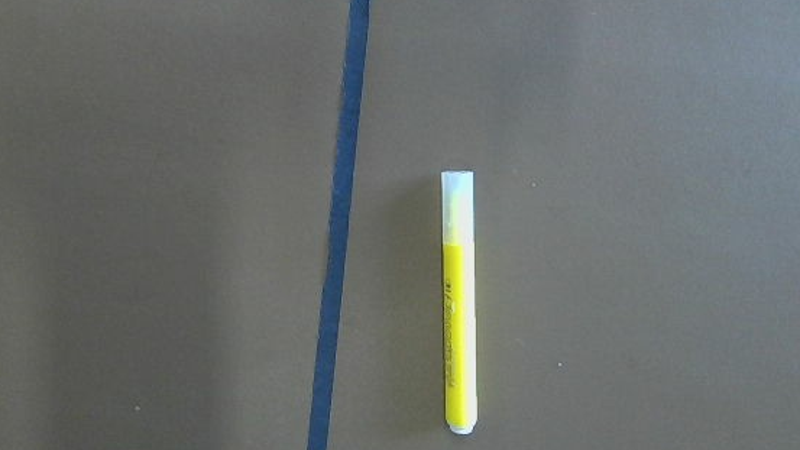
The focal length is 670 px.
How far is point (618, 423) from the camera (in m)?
0.353
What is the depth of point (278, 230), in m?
0.338
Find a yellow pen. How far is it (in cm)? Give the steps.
Location: (460, 301)
Edges: (456, 171), (461, 434)
Size in pixels = √((461 - 456)² + (434 - 171)²) = 263 px
Real size ≈ 13.5 cm
Distance = focal length · real size / size in pixels = 670 · 13.5 / 263 = 34.4 cm
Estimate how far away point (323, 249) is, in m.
0.339
